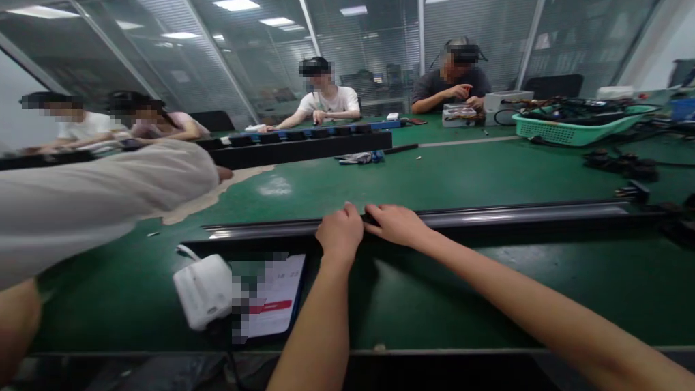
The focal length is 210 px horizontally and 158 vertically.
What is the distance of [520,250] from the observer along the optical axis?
14.39 inches

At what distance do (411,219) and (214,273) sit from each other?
1.134ft

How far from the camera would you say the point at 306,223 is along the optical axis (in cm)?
50.6

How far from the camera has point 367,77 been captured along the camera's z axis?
3.572 meters

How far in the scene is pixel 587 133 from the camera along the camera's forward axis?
0.555 meters

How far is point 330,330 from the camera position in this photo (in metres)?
0.266

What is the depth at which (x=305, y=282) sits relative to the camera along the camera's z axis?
1.217 ft

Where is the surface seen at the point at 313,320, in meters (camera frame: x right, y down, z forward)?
(-0.036, 0.194, 0.273)

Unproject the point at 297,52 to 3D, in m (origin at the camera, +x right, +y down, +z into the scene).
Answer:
(-1.305, -5.136, 5.754)

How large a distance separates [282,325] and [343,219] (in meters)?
0.193

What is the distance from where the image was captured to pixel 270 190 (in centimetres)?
71.8

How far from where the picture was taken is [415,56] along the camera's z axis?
408.4cm

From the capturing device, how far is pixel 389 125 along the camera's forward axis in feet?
3.797

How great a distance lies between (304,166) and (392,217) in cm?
61.4

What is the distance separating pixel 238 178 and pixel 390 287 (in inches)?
29.34

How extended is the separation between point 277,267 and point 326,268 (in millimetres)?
137

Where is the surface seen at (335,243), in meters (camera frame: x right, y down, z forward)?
(-0.015, 0.092, 0.326)
